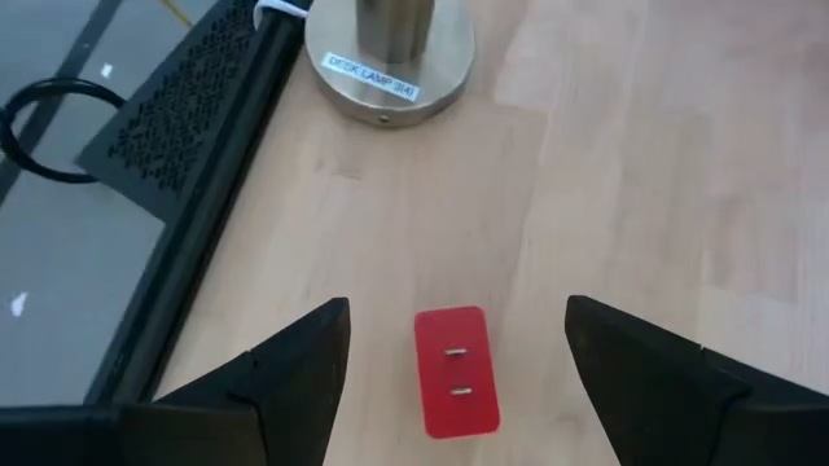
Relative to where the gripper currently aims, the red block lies 0.4 cm to the right and 4.1 cm down.
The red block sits 15.1 cm from the camera.
